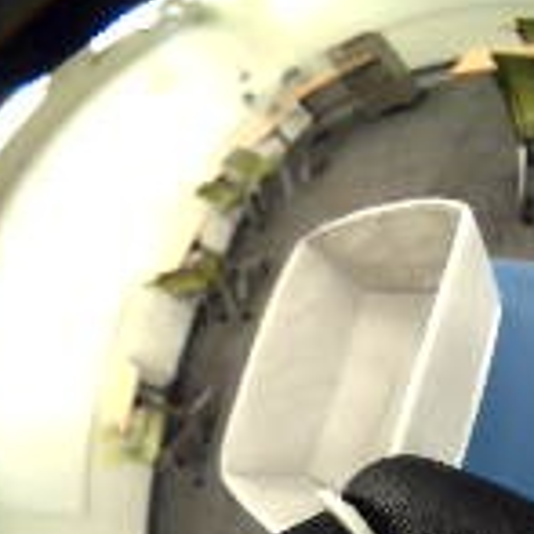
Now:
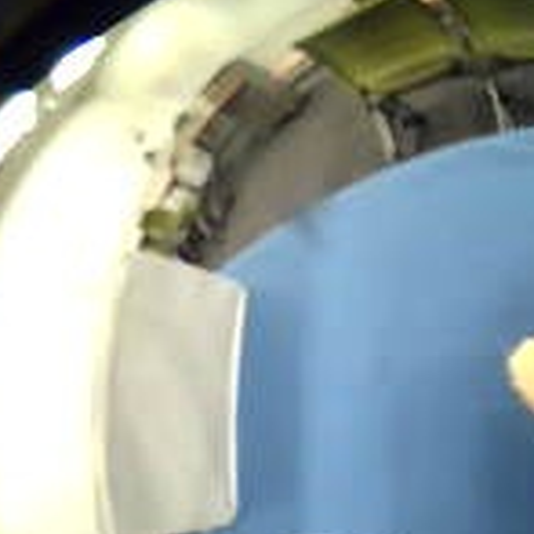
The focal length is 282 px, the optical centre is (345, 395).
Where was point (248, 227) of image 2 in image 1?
[334, 201]
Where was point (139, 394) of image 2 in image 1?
[434, 396]
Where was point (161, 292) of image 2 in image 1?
[471, 283]
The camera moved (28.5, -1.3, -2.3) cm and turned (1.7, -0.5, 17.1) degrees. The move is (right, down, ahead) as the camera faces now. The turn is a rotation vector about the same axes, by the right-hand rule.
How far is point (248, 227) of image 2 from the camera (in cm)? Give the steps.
Same point in image 1: (334, 201)
Lens distortion: too large to triangulate
Depth by eye ≈ 189.6 cm
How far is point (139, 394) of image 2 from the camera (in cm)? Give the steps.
Same point in image 1: (434, 396)
Lens distortion: too large to triangulate
Depth by eye ≈ 24.9 cm
